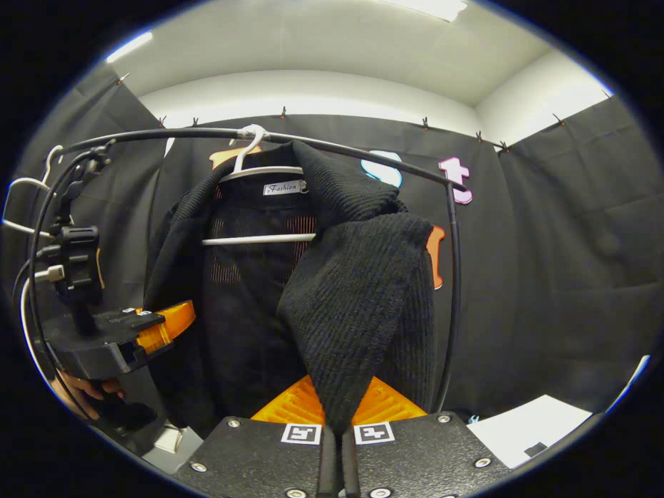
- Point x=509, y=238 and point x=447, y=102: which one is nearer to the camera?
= point x=509, y=238
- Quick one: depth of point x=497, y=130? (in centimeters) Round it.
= 136
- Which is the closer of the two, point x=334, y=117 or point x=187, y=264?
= point x=187, y=264
